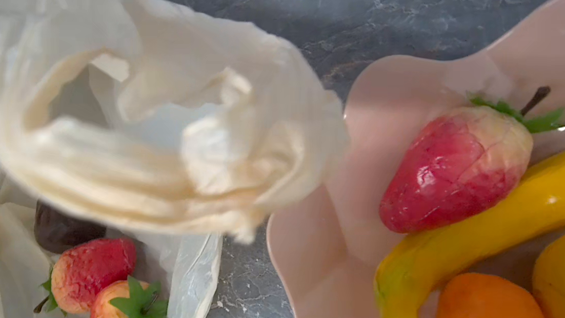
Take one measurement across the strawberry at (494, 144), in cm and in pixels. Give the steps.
Real size ≈ 11.2 cm
Endpoints: (379, 211), (558, 108)
Apparent size = sqrt((558 - 379)^2 + (211 - 108)^2) = 207 px
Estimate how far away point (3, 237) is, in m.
0.33
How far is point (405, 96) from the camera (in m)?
0.20
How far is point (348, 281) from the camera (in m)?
0.21
